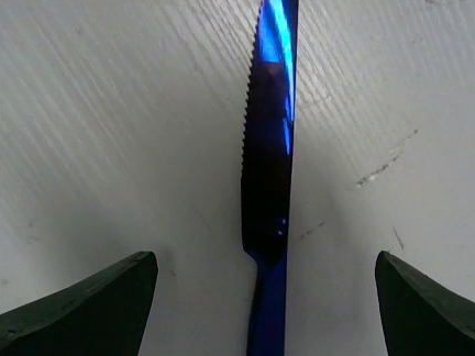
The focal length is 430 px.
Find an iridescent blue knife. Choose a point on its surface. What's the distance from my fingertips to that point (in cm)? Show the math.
Where the fingertips would meet: pixel (264, 263), depth ≈ 14.9 cm
Iridescent blue knife: pixel (266, 173), depth ≈ 17.2 cm
Ahead = object depth - fingertip depth = 17.2 - 14.9 = 2.3 cm
Right of the fingertips ≈ 0.0 cm
Down from the fingertips ≈ -3.3 cm
Total distance = sqrt(ahead^2 + right^2 + down^2) = sqrt(2.3^2 + 0.0^2 + (-3.3)^2) = 4.0 cm
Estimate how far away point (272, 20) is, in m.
0.157
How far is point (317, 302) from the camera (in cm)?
19.2
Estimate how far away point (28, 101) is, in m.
0.158
